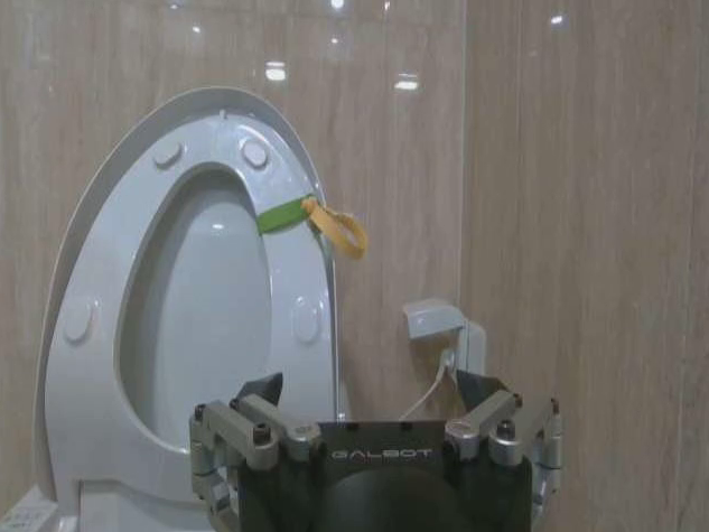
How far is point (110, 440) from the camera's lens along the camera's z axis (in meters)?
0.433

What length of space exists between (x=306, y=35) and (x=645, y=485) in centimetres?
83.9

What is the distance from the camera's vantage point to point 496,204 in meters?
0.708

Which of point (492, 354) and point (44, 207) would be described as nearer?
point (492, 354)

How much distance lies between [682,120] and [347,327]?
1.988ft

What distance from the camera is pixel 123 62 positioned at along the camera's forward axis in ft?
2.631

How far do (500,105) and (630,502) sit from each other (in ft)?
1.783

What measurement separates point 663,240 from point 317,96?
0.673 m

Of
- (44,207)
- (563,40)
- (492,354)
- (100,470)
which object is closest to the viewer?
(100,470)

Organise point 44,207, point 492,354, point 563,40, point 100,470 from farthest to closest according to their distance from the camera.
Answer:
point 44,207 → point 492,354 → point 563,40 → point 100,470

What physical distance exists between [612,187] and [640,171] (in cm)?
3.9

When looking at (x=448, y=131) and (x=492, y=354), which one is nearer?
(x=492, y=354)

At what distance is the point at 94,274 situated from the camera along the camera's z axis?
489 mm

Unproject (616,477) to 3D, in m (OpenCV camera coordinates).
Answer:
(0.287, 0.174, 0.383)

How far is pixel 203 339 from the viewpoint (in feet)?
1.748

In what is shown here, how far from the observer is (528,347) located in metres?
0.575

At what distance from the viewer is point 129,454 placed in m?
0.432

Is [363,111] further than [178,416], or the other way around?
[363,111]

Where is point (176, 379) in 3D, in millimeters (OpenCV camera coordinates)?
(-261, 124, 522)

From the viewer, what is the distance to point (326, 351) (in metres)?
0.468

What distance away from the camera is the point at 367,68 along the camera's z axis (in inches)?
32.74

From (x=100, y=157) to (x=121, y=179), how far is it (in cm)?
34.9

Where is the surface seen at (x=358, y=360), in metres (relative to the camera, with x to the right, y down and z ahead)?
(0.010, 0.157, 0.797)
